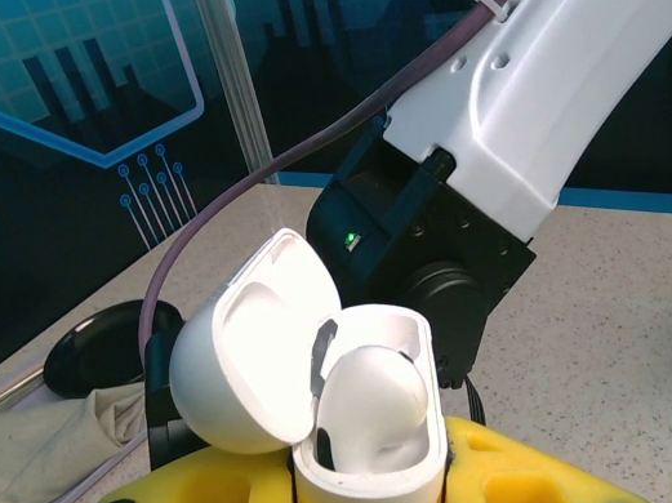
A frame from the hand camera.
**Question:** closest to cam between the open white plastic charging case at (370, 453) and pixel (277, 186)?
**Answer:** The open white plastic charging case at (370, 453)

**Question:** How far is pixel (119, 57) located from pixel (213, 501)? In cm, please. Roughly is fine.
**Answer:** 76 centimeters

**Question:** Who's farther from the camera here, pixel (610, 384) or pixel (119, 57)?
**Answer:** Pixel (119, 57)

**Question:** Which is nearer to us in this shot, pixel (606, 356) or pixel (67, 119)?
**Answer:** Pixel (606, 356)

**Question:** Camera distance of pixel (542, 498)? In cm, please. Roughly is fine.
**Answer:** 7 centimeters

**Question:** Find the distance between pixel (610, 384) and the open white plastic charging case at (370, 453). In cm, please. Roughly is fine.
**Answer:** 42 centimeters

